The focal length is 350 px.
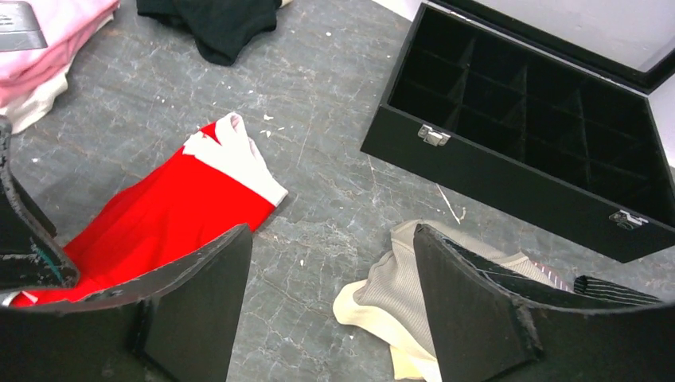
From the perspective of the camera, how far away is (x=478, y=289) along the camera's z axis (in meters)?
0.082

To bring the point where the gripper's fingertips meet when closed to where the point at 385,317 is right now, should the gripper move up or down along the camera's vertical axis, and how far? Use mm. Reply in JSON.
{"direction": "down", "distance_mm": 80}

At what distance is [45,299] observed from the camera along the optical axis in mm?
243

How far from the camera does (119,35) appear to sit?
42.9 centimetres

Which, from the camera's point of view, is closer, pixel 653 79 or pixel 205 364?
pixel 205 364

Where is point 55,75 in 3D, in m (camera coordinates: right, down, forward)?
(-0.294, -0.123, 0.357)

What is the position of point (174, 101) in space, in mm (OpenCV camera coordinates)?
(-185, -104, 392)

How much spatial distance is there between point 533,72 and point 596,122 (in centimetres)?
11.5

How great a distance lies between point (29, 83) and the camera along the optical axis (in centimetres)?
33.4

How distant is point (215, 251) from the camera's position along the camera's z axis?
107 mm

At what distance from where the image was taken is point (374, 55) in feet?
1.706

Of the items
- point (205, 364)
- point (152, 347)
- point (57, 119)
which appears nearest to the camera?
point (152, 347)

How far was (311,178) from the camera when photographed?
1.242ft

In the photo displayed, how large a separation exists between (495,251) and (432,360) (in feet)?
0.367

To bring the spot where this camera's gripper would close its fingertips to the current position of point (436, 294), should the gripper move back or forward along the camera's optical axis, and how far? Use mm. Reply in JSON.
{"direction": "back", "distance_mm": 34}

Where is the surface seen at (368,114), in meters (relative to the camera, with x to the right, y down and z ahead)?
(0.043, -0.102, 0.451)

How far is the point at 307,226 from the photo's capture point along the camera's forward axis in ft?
1.138

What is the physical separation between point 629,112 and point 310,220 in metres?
0.479

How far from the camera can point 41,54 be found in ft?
1.132

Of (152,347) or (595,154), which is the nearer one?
(152,347)

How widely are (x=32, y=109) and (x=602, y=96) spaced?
2.280 ft

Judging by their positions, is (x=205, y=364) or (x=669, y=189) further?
(x=669, y=189)

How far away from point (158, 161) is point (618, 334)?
377 millimetres

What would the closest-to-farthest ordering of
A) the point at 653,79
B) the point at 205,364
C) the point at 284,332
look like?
the point at 205,364, the point at 284,332, the point at 653,79

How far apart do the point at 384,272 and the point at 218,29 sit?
0.356 metres

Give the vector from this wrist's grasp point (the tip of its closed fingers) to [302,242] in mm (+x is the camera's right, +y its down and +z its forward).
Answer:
(-31, 32, 187)

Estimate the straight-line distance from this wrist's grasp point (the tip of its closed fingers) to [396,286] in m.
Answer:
0.155
